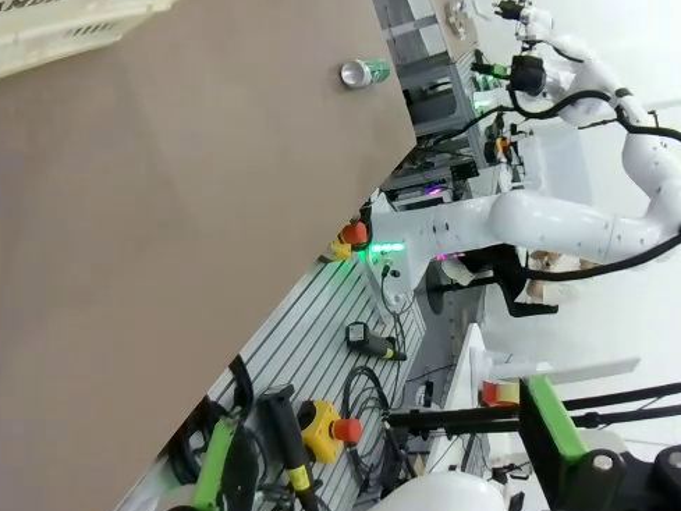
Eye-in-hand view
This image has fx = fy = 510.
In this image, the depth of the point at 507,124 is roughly 2.771 m.
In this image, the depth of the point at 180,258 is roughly 0.497 m.
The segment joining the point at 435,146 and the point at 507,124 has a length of 0.461 m.
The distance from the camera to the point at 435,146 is 2.970 m.
